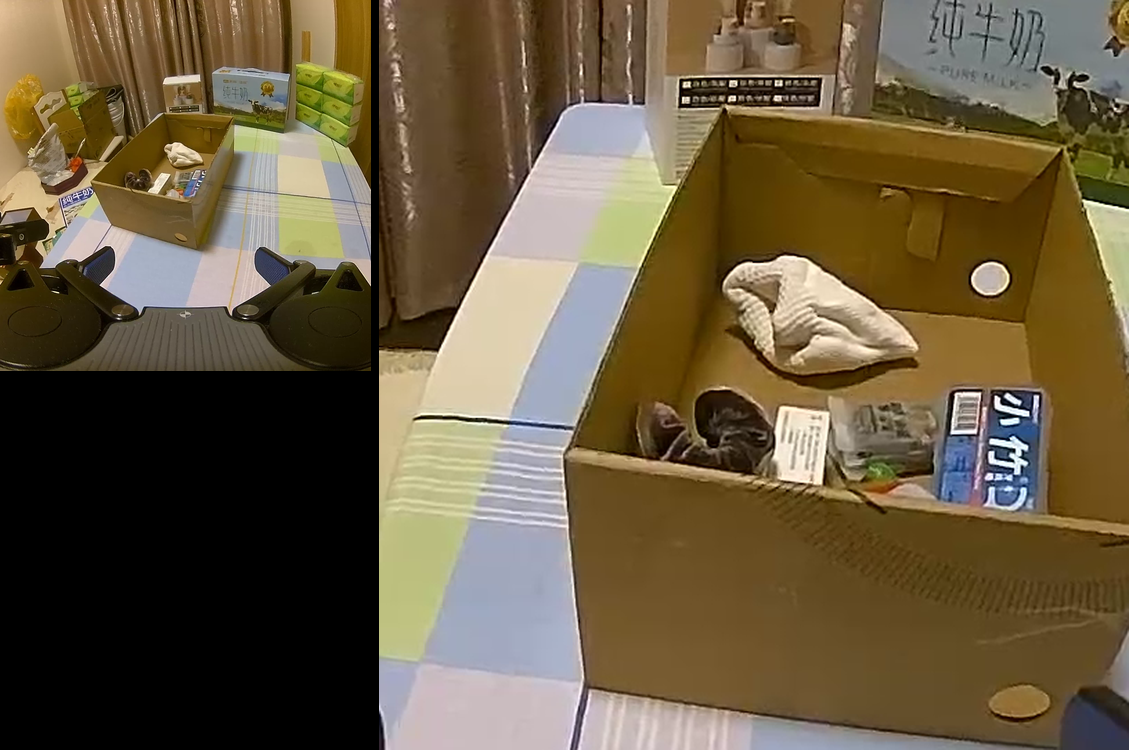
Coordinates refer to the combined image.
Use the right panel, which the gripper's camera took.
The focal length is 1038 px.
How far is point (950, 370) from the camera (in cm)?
62.0
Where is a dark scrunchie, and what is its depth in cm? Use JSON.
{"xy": [713, 425], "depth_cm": 47.5}
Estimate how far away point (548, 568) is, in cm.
48.9
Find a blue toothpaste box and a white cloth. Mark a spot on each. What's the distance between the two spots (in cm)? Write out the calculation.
Blue toothpaste box: pixel (992, 449), depth ≈ 49.2 cm
White cloth: pixel (816, 315), depth ≈ 58.8 cm
Gap in the image plane ≈ 10.9 cm
Depth gap = 58.8 - 49.2 = 9.6 cm
Total distance = sqrt(gap in the image plane^2 + depth gap^2) = sqrt(10.9^2 + 9.6^2) = 14.5 cm
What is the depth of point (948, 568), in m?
0.35
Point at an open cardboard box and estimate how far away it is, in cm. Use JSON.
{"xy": [865, 619], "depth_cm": 37.7}
